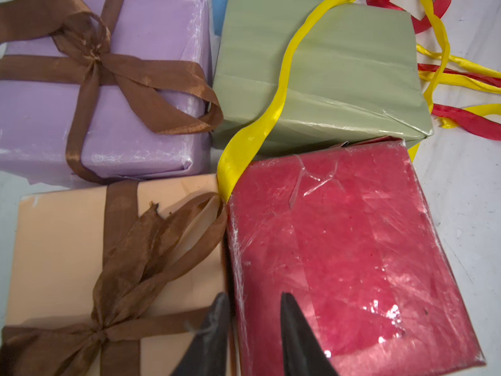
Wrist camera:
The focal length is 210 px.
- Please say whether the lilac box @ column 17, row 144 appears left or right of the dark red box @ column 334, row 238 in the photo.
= left
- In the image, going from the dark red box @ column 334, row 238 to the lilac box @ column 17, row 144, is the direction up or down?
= up
